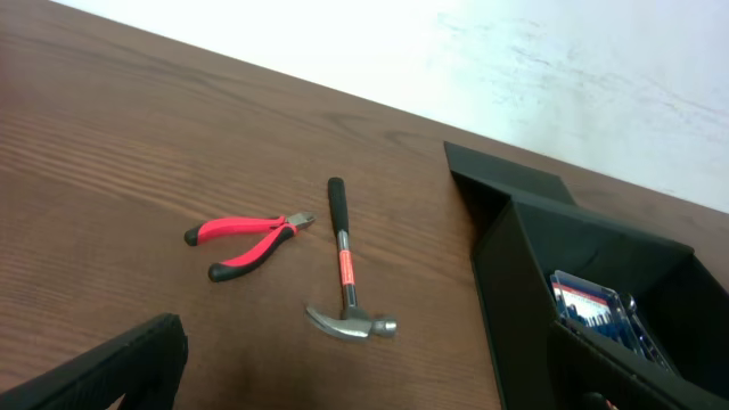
side offset the hammer seen at (345, 267) ... Left: 0.7 inches.
TCP to the hammer seen at (345, 267) along tool axis ... 7.0 inches.
depth at the pliers seen at (265, 246) ... 11.6 inches.
the container seen at (514, 262) camera depth ... 11.7 inches.
the container seen at (514, 262) horizontal offset from tool tip ... Right: 4.7 inches.
sideways alignment to the pliers seen at (265, 246) ... Left: 3.1 inches.
